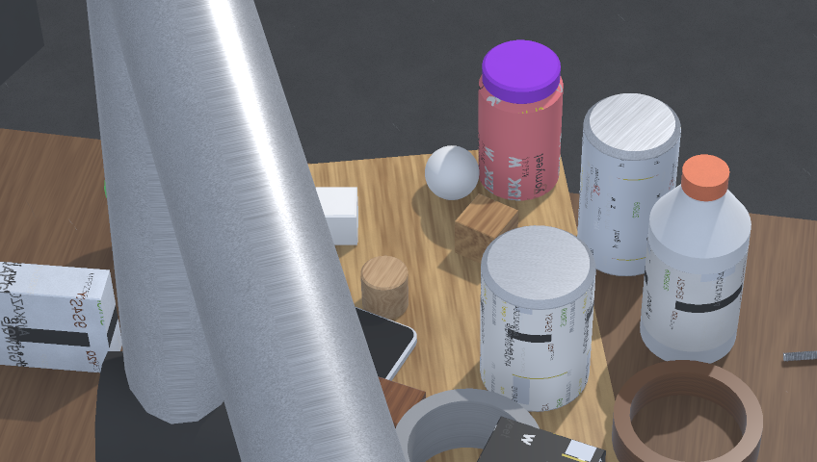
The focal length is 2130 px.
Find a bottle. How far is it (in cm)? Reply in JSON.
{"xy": [695, 266], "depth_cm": 138.2}
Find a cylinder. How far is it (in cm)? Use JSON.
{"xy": [384, 287], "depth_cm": 146.3}
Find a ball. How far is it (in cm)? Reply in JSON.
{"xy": [452, 172], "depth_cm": 154.0}
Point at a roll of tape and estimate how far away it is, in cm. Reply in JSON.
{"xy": [686, 384], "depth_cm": 142.6}
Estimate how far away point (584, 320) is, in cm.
137.7
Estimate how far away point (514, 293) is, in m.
1.353
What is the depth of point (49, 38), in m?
3.036
